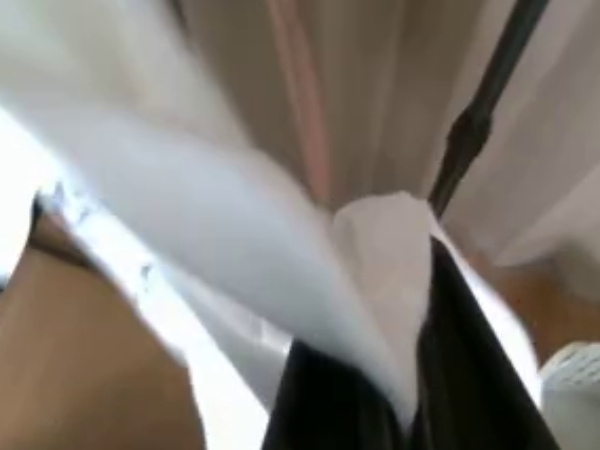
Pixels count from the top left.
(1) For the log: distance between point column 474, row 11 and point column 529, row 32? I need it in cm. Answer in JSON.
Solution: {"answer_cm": 31.0}
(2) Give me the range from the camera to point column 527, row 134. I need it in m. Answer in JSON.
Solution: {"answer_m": 1.017}
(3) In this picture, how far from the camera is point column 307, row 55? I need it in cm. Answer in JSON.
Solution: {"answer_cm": 92.2}
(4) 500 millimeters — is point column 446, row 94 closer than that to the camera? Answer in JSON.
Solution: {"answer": false}
